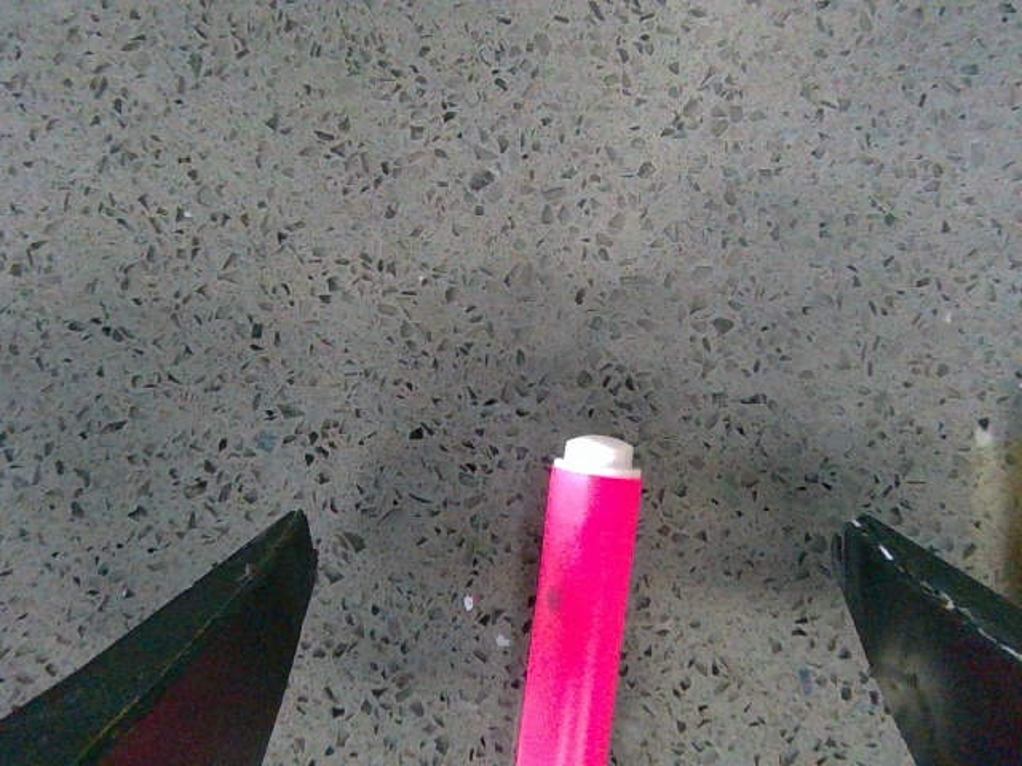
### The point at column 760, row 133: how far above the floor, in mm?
Its height is 0 mm.

